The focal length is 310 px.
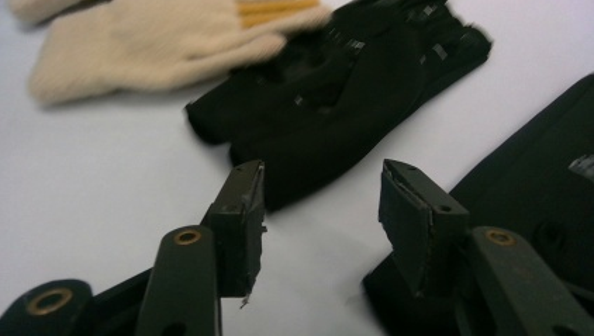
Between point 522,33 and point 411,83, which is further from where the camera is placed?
point 522,33

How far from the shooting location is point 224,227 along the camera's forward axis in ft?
0.23

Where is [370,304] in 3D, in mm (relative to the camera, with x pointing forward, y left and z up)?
(128, -31, -57)

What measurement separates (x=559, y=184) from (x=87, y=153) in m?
0.24

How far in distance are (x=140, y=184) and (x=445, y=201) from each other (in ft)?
0.49

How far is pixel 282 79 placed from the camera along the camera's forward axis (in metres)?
0.18

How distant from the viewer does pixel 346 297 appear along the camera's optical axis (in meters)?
0.13

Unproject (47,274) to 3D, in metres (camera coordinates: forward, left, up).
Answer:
(0.142, 0.117, -0.050)

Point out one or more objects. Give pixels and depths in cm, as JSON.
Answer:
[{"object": "black glove", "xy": [337, 104], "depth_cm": 16.7}]

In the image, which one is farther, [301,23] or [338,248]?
[301,23]

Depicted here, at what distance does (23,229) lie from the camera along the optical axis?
6.07 inches

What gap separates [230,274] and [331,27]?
179mm

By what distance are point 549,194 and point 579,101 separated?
0.211 ft

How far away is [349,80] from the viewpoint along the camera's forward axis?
6.85 inches

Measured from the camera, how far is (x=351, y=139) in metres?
0.15

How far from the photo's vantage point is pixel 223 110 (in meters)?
0.17

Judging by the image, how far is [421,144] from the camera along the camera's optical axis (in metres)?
0.17

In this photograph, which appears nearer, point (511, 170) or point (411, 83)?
point (511, 170)
